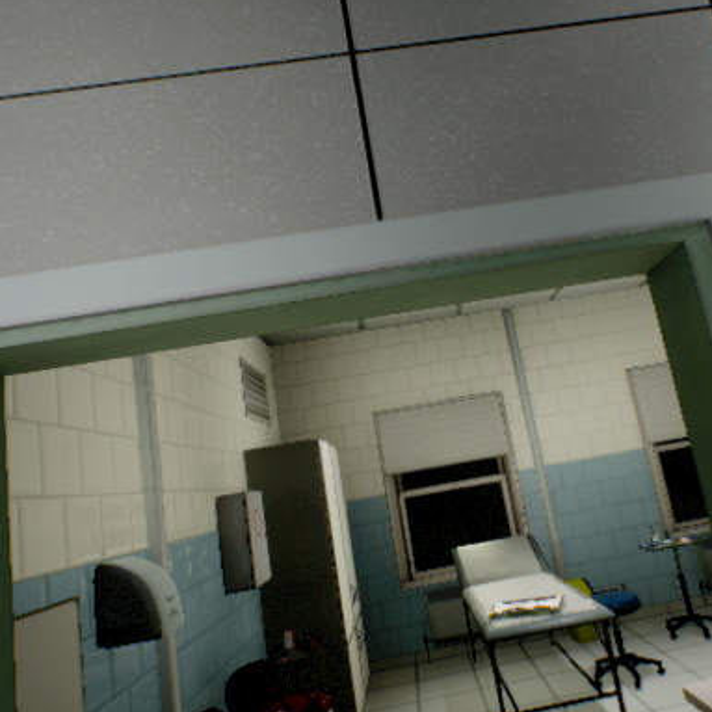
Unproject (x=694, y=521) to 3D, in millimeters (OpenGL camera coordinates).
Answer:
(3491, -1701, -5716)

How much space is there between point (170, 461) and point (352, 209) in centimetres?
240

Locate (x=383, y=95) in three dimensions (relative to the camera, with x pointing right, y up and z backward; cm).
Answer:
(7, 55, -127)

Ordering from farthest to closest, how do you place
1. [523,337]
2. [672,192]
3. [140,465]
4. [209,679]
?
[523,337]
[209,679]
[140,465]
[672,192]

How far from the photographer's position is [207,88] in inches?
51.3

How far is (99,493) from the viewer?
2497 millimetres

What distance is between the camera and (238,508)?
151 inches

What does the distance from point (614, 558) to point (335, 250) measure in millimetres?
5621

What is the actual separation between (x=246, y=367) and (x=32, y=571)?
3.25m

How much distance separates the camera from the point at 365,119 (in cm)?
126

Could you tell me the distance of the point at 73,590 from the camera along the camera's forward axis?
2.21m

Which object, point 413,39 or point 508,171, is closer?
point 508,171

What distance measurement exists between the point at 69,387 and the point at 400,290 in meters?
1.70

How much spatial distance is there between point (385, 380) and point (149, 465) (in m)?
3.55

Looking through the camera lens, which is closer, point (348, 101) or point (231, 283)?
point (231, 283)

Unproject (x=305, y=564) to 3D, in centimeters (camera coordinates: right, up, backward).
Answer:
(-34, -151, -438)

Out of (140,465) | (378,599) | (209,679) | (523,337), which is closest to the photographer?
(140,465)

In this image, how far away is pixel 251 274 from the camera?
118 cm

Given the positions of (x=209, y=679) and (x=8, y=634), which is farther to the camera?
(x=209, y=679)

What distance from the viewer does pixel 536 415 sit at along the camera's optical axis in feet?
19.6

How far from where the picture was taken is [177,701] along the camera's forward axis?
2.73m

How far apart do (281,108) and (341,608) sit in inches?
150

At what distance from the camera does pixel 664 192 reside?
113 centimetres
